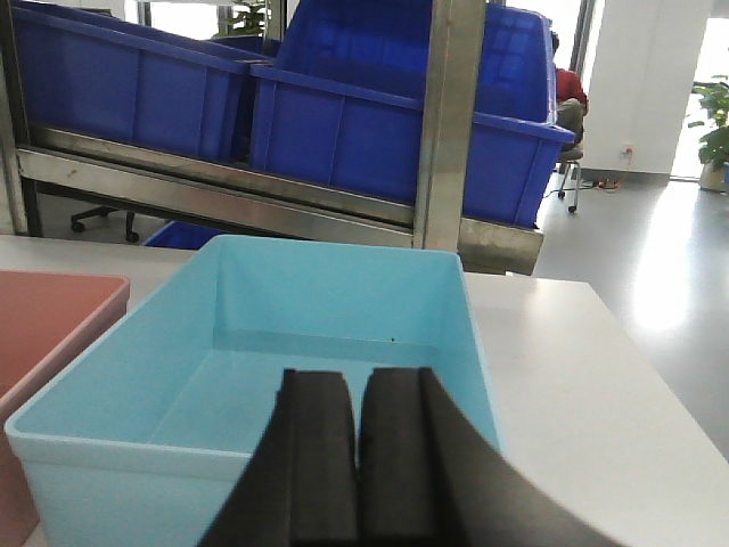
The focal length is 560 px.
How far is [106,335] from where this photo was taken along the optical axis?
1.192ft

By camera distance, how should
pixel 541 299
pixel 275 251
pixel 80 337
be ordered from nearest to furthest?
pixel 80 337, pixel 275 251, pixel 541 299

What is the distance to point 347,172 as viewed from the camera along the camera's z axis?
31.80 inches

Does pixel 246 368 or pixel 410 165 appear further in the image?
pixel 410 165

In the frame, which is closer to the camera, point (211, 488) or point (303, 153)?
point (211, 488)

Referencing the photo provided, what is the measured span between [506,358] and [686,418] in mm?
160

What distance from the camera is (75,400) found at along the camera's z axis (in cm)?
33.3

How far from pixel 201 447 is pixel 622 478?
12.33 inches

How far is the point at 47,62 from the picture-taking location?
0.795m

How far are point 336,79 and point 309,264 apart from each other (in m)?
0.506

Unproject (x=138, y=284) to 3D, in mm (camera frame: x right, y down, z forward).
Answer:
(-270, 35, 688)

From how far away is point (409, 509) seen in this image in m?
0.078

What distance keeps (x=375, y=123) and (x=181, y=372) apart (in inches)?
17.62

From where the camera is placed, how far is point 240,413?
46.1cm

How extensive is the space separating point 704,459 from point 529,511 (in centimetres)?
46.4

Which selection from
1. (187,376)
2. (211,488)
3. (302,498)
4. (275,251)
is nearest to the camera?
(302,498)

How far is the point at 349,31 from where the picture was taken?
95.2 cm

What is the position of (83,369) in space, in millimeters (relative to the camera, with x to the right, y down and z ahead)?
(-165, 68, 339)

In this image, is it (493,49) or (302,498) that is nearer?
(302,498)

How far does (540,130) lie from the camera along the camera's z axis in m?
0.756

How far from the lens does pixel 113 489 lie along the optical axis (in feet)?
0.961

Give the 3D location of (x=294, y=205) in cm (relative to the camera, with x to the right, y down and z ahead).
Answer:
(-9.6, -7.2, 80.6)

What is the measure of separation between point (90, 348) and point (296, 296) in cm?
23.9
